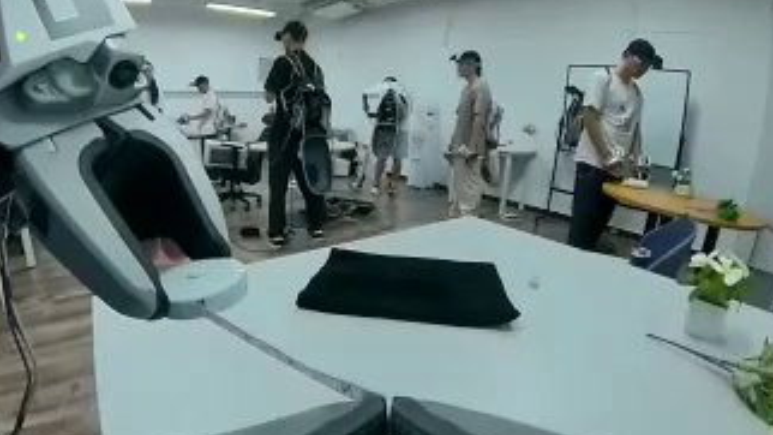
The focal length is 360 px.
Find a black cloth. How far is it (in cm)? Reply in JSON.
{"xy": [358, 284], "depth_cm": 62.0}
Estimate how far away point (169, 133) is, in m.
0.201
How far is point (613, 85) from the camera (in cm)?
208.1
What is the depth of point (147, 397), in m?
0.331
